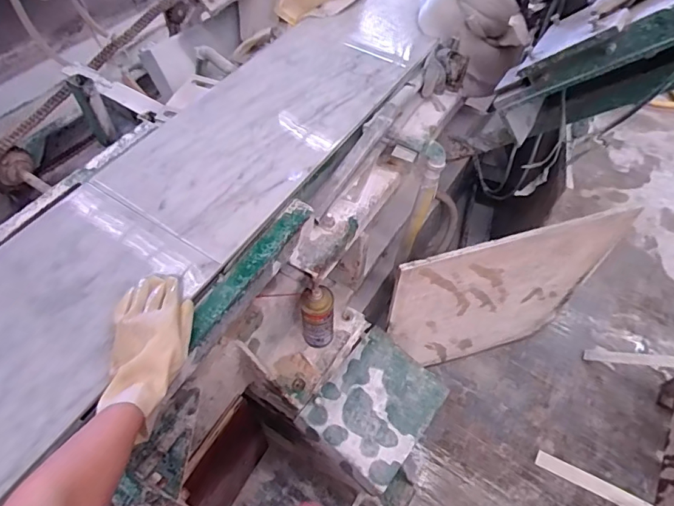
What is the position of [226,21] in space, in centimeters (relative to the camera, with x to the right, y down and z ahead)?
(-24.8, -51.7, 100.4)

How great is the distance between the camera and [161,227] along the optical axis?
2.230 ft

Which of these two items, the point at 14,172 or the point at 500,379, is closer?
the point at 14,172

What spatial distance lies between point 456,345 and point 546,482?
421mm

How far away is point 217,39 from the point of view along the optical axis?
3.299 ft

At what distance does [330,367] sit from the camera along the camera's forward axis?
3.065 feet

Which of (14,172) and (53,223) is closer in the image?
(53,223)

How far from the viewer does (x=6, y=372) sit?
0.560 m

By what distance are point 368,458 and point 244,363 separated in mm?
316

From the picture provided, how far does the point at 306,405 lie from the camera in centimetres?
89.5

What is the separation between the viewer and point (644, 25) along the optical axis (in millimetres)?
611

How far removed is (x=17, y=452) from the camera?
20.40 inches

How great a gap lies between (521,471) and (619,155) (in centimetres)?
127.4

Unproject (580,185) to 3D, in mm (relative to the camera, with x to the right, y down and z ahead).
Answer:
(925, -257, 1706)

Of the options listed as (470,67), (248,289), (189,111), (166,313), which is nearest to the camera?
(166,313)

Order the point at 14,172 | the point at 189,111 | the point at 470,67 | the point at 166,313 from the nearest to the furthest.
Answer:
the point at 166,313, the point at 189,111, the point at 470,67, the point at 14,172

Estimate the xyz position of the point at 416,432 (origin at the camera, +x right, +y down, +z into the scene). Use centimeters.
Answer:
(16.3, 37.0, 92.5)

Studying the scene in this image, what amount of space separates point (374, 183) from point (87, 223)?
476 millimetres

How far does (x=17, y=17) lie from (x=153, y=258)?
0.984 metres

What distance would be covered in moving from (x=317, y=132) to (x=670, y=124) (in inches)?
69.69

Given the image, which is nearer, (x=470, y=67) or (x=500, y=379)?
(x=470, y=67)

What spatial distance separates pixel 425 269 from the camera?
85.4 centimetres

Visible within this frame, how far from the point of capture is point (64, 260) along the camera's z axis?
0.648 metres
